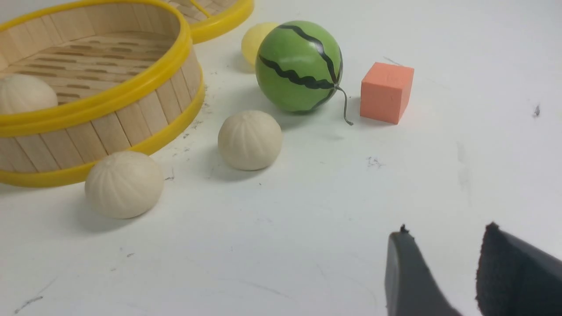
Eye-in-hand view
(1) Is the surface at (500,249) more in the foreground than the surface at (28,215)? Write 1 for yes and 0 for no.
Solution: 1
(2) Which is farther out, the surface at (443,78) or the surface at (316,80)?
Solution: the surface at (443,78)
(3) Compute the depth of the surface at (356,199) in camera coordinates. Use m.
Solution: approximately 0.284 metres
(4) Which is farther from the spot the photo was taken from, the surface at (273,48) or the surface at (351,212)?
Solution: the surface at (273,48)
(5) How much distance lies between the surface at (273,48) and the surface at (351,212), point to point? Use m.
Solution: approximately 0.146 metres
